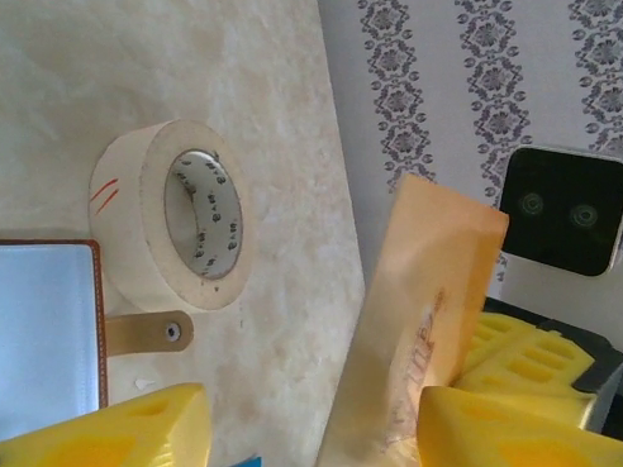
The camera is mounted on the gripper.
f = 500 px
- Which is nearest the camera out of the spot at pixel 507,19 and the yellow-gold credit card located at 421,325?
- the yellow-gold credit card located at 421,325
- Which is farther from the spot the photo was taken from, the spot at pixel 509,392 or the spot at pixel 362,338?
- the spot at pixel 509,392
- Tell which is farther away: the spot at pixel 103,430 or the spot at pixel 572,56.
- the spot at pixel 572,56
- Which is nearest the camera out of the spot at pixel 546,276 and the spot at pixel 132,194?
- the spot at pixel 546,276
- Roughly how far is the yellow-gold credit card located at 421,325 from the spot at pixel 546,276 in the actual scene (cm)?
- ~10.7 cm
